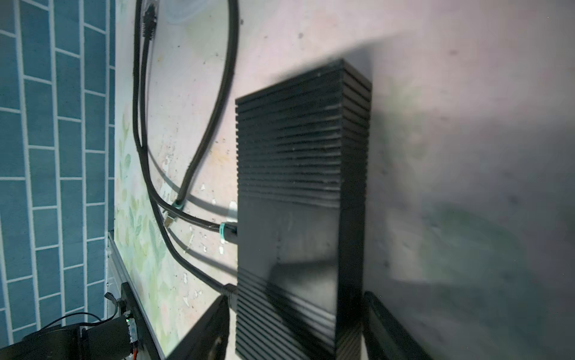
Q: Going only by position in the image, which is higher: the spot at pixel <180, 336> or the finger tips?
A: The finger tips.
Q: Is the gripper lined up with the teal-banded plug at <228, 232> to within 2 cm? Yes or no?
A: No.
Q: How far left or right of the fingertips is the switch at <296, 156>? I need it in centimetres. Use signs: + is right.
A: 0.3
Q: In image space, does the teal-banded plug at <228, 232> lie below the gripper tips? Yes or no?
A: No.
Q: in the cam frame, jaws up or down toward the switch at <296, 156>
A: up
